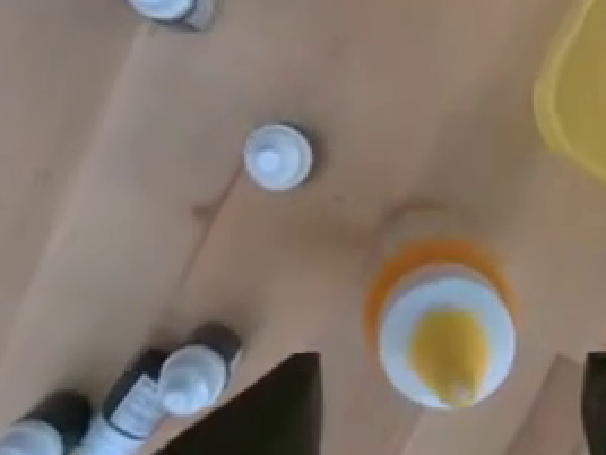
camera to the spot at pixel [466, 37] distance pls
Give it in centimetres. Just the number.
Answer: 22
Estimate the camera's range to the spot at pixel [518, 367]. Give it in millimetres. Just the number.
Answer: 236
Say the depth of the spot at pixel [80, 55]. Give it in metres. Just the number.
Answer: 0.24
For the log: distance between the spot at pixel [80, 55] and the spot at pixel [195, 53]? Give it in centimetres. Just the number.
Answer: 4
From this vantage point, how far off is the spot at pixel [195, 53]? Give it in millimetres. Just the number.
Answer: 235
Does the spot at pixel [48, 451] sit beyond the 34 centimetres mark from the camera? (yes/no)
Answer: No.
